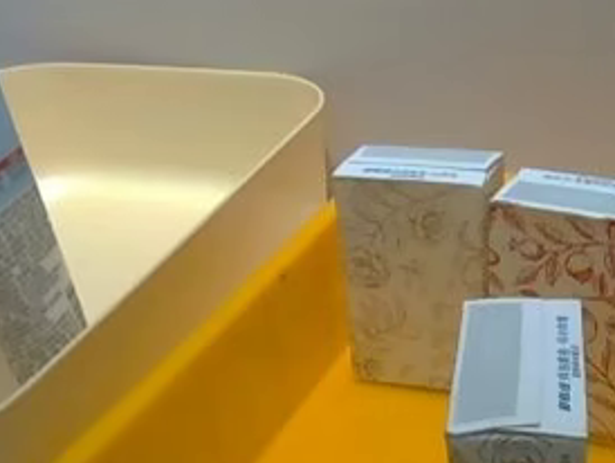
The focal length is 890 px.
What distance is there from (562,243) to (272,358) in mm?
126

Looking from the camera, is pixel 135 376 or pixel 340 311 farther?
pixel 340 311

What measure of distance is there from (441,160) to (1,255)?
6.57 inches

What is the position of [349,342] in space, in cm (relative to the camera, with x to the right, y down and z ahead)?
(2.0, 5.3, 42.2)

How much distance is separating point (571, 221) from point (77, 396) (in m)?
0.185

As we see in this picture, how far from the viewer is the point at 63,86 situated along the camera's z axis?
607 millimetres

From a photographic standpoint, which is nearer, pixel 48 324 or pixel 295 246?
pixel 48 324

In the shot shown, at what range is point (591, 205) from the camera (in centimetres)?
30.6

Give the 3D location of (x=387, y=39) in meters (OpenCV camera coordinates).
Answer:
(0.045, -0.105, 0.502)

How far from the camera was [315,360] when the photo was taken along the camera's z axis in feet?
1.292

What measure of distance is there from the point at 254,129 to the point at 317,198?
0.082m

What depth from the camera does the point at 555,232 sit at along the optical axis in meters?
0.310

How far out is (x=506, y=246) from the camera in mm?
323

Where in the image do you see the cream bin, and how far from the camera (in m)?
(191, 178), 0.596 m

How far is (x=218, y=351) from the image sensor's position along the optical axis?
1.071 ft

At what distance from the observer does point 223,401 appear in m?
0.333

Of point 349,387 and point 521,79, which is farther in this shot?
point 521,79

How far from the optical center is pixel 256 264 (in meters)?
0.435
